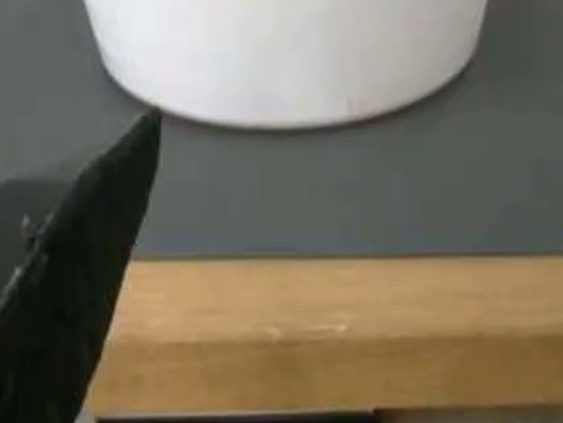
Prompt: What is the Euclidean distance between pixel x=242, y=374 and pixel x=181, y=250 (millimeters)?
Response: around 44 mm

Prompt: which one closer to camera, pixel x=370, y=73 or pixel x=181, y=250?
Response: pixel x=181, y=250

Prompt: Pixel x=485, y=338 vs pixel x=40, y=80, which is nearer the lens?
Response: pixel x=485, y=338

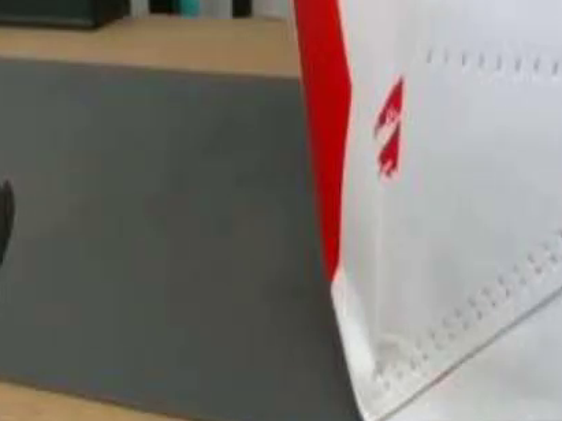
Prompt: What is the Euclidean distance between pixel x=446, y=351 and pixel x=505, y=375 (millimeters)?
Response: around 21 mm

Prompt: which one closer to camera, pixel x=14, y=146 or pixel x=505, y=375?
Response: pixel x=505, y=375

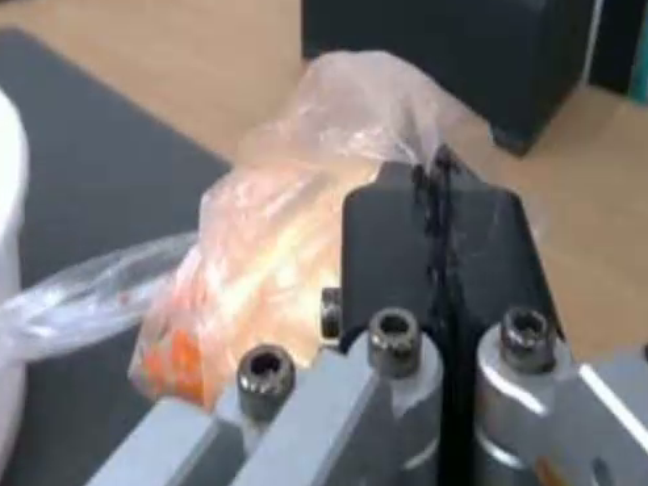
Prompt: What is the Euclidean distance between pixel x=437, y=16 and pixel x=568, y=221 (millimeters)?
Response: around 140 mm

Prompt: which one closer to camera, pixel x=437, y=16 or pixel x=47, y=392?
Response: pixel x=47, y=392

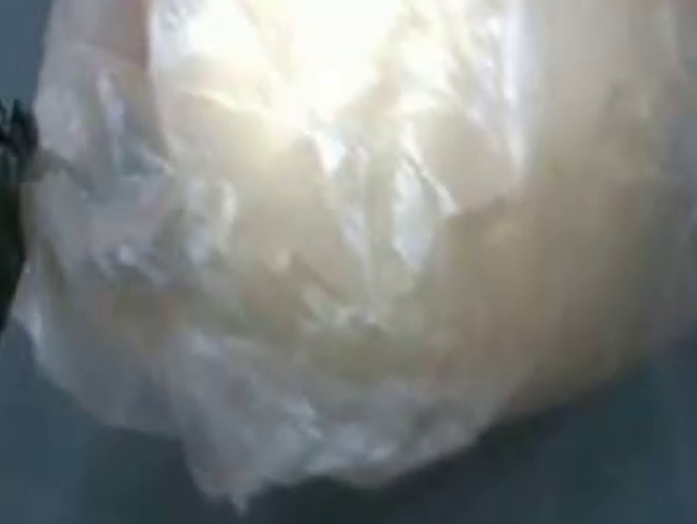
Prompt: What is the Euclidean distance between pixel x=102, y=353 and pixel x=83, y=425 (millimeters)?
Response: around 26 mm

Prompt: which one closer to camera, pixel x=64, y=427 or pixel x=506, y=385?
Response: pixel x=506, y=385

